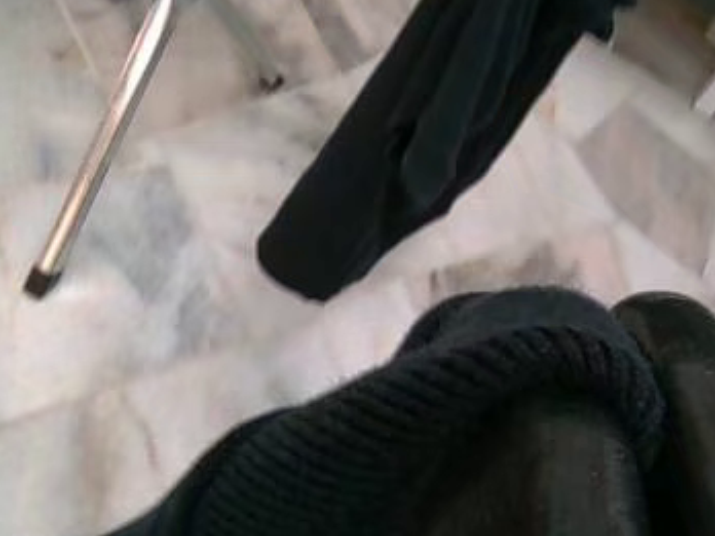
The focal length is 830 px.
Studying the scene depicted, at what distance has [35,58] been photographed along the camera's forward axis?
1115 mm

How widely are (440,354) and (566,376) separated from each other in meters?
0.01

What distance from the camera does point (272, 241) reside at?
2.750 ft

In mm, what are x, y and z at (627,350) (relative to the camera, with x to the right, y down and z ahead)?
(22, 7, 66)

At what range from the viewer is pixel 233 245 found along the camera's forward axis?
1.04m

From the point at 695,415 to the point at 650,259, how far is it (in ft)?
4.13

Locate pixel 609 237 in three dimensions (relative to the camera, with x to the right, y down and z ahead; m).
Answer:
(0.390, -0.048, 1.247)

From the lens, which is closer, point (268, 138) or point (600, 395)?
point (600, 395)

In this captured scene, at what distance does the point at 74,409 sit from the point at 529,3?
0.61 meters

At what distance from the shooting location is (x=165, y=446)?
893 millimetres

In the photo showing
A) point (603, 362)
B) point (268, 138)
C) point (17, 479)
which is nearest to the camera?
point (603, 362)

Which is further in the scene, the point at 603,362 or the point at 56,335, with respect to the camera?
the point at 56,335

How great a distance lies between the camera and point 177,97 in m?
1.14

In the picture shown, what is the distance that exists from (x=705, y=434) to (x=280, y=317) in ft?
3.12

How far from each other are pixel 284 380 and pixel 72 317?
235 millimetres

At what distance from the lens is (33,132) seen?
41.55 inches

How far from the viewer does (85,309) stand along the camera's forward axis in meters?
0.95

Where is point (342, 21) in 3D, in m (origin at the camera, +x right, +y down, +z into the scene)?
(-0.021, -0.387, 1.323)

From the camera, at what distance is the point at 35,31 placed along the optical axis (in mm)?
1136

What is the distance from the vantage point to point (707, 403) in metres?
0.07

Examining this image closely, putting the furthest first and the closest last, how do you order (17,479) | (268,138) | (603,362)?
(268,138), (17,479), (603,362)

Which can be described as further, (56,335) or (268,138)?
(268,138)

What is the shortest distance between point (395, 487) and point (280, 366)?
2.969 feet
